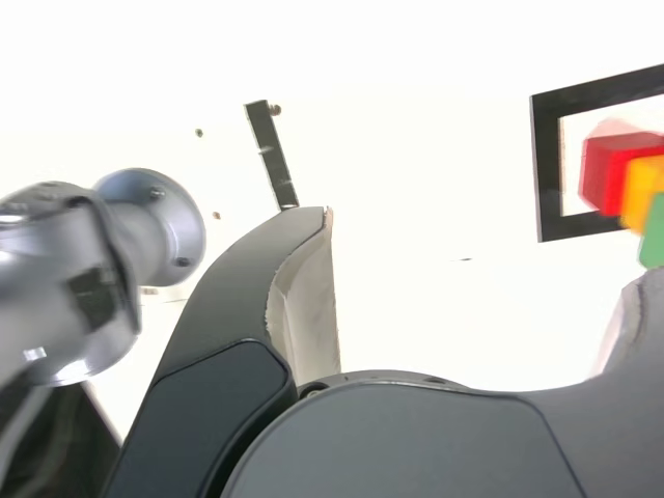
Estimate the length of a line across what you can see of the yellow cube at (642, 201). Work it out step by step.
True span ~ 4.3 cm
Edges: (638, 232), (648, 157)
Apparent span = sqrt((648 - 638)**2 + (232 - 157)**2) = 76 px
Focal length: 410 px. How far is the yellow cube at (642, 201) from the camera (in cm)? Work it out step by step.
Depth = focal length * true span / apparent span = 410 * 4.3 / 76 = 23.2 cm
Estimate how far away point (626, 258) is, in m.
0.297
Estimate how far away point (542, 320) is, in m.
0.329
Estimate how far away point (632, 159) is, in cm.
23.1
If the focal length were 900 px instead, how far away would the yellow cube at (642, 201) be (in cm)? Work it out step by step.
Depth = focal length * true span / apparent span = 900 * 4.3 / 76 = 50.9 cm
